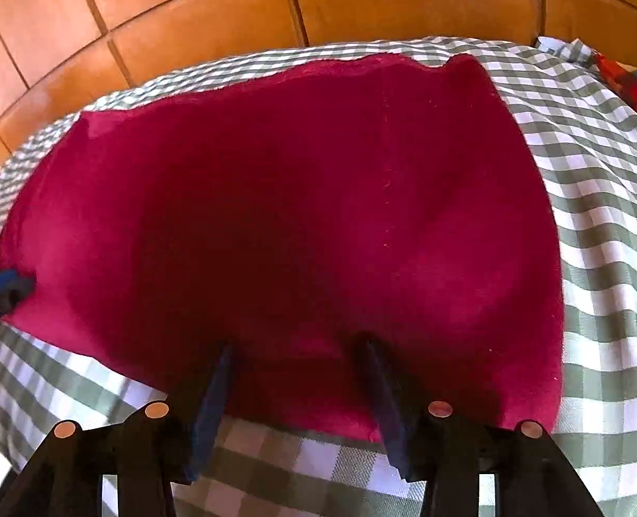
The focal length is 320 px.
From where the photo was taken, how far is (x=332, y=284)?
0.13 m

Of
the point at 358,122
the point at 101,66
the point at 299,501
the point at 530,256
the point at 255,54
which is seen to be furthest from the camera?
the point at 101,66

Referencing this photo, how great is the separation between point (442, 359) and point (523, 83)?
31.5cm

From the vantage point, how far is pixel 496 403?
0.10m

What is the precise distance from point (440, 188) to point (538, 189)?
48mm

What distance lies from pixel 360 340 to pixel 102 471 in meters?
0.10

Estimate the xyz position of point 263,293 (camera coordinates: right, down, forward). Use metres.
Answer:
(-0.023, 0.015, 0.134)

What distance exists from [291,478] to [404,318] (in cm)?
7.3

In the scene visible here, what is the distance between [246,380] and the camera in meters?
0.12

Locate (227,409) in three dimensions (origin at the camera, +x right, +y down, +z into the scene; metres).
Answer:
(-0.035, 0.060, 0.115)

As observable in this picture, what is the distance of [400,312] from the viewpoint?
0.396 ft

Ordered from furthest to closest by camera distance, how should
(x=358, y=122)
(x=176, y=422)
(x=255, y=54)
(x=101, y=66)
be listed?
(x=101, y=66)
(x=255, y=54)
(x=358, y=122)
(x=176, y=422)

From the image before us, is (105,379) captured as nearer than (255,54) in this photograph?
Yes

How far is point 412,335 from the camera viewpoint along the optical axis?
4.58 inches

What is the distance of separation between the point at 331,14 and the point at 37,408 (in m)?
0.59

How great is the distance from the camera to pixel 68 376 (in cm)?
13.4

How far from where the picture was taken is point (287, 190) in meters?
0.16

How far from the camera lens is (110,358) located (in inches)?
5.15

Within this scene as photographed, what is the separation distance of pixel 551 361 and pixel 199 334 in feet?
0.47

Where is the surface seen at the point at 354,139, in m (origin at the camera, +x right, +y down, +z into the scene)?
(0.020, -0.062, 0.162)

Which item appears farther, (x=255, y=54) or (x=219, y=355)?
(x=255, y=54)

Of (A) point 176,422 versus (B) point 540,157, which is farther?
(B) point 540,157

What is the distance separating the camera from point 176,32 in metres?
0.45
